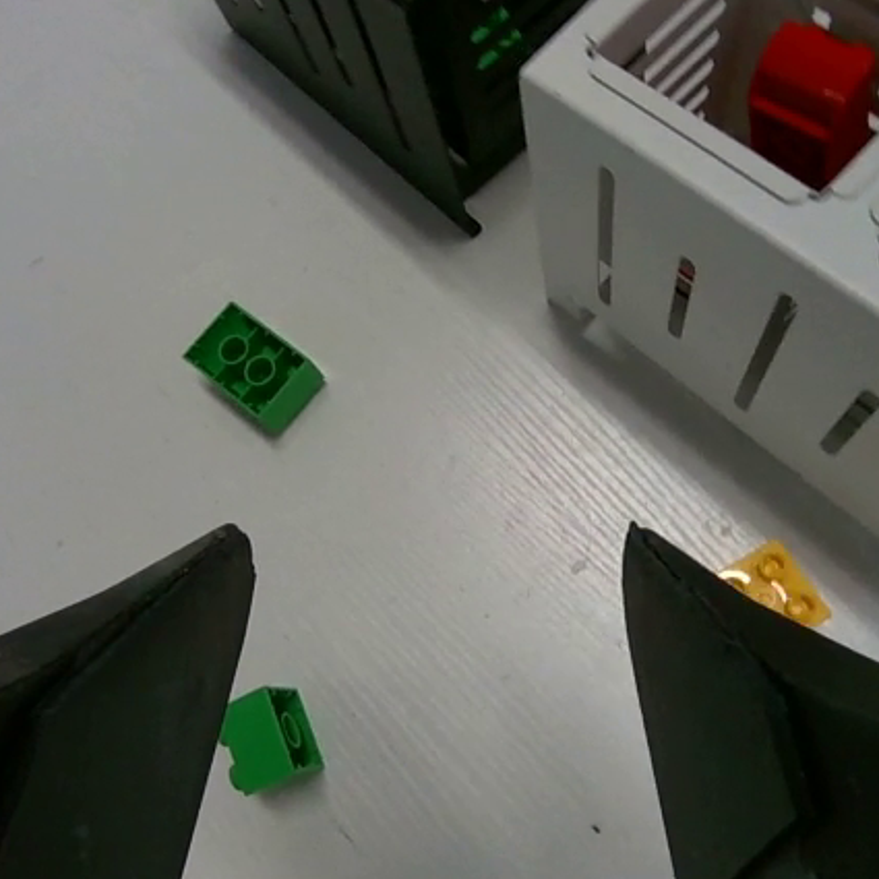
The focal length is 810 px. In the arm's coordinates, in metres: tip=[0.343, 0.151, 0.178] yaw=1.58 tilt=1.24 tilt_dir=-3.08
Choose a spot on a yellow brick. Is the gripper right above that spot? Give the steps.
Yellow brick: pixel (770, 578)
Going straight down, the gripper lands at: (516, 649)
Error right in the picture: about 0.089 m
Error up in the picture: about 0.021 m
Picture right, in the arm's axes = (cos(yaw), sin(yaw)) = (cos(1.58), sin(1.58)) = (-0.009, 1.000)
Picture up, in the arm's axes = (-sin(yaw), cos(yaw)) = (-1.000, -0.009)
Move = error right * picture right + error up * picture up = 0.089 * (-0.009, 1.000) + 0.021 * (-1.000, -0.009) = (-0.022, 0.089) m
Target = tip + move = (0.343, 0.151) + (-0.022, 0.089) = (0.321, 0.240) m
Distance to move = sqrt((-0.022)^2 + 0.089^2) = 0.092 m
Lined up (within 0.02 m)? 0.092 >= 0.02, so no
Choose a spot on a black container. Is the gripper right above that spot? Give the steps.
Black container: pixel (412, 42)
Going straight down, the gripper lands at: (516, 649)
Error right in the picture: about -0.019 m
Error up in the picture: about 0.171 m
Picture right, in the arm's axes = (cos(yaw), sin(yaw)) = (cos(1.58), sin(1.58)) = (-0.009, 1.000)
Picture up, in the arm's axes = (-sin(yaw), cos(yaw)) = (-1.000, -0.009)
Move = error right * picture right + error up * picture up = -0.019 * (-0.009, 1.000) + 0.171 * (-1.000, -0.009) = (-0.171, -0.021) m
Target = tip + move = (0.343, 0.151) + (-0.171, -0.021) = (0.172, 0.130) m
Distance to move = sqrt((-0.171)^2 + (-0.021)^2) = 0.172 m
Lined up (within 0.02 m)? 0.172 >= 0.02, so no
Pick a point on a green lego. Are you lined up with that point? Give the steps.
Green lego: pixel (236, 352)
Going straight down, the gripper lands at: (516, 649)
Error right in the picture: about -0.116 m
Error up in the picture: about 0.122 m
Picture right, in the arm's axes = (cos(yaw), sin(yaw)) = (cos(1.58), sin(1.58)) = (-0.009, 1.000)
Picture up, in the arm's axes = (-sin(yaw), cos(yaw)) = (-1.000, -0.009)
Move = error right * picture right + error up * picture up = -0.116 * (-0.009, 1.000) + 0.122 * (-1.000, -0.009) = (-0.121, -0.117) m
Target = tip + move = (0.343, 0.151) + (-0.121, -0.117) = (0.222, 0.034) m
Distance to move = sqrt((-0.121)^2 + (-0.117)^2) = 0.168 m
Lined up (within 0.02 m)? 0.168 >= 0.02, so no
